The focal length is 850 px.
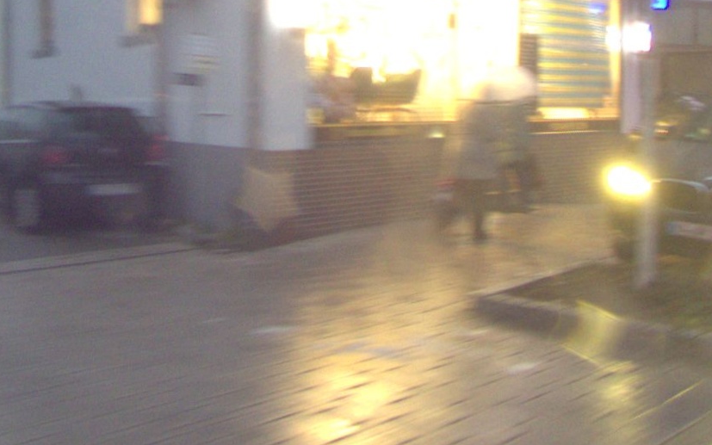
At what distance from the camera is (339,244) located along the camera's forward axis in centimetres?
898

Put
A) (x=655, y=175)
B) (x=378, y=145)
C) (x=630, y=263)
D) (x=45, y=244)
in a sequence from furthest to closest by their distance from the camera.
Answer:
(x=378, y=145)
(x=45, y=244)
(x=630, y=263)
(x=655, y=175)

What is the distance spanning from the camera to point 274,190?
885 cm

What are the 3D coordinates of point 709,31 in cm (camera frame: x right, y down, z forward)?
(666, -362, 1809)

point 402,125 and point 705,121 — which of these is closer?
point 705,121

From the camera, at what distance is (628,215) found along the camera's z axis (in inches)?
329

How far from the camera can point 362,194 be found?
9.90m

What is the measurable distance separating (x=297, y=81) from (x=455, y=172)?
76.7 inches

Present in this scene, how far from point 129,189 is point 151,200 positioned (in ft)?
1.36

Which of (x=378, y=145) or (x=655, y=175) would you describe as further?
(x=378, y=145)

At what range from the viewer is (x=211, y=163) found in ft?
32.1

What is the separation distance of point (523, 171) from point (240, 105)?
4.01m

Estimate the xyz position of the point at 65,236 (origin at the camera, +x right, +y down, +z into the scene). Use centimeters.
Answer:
(-306, 18, 877)

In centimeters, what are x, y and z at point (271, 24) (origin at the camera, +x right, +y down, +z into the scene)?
(-85, -194, 865)

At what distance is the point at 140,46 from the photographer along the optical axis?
36.7ft

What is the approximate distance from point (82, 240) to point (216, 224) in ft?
5.46

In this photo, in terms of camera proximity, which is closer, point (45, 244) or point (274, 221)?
point (45, 244)

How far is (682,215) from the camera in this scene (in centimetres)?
782

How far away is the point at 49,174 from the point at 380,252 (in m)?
3.66

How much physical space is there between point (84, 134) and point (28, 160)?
2.18 ft

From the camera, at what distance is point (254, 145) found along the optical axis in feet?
28.8

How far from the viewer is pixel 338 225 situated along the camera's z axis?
31.7ft

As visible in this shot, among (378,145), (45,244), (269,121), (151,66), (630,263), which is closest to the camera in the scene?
(630,263)
